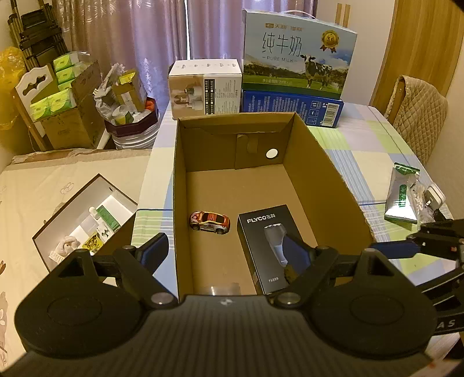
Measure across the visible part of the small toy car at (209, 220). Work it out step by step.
Physical size ≈ 3.1 cm
Endpoints: (208, 230), (211, 212)
Size in the image = √((211 − 208)² + (230 − 212)²) = 18 px
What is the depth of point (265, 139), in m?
0.396
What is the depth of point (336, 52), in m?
0.401
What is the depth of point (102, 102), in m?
0.887
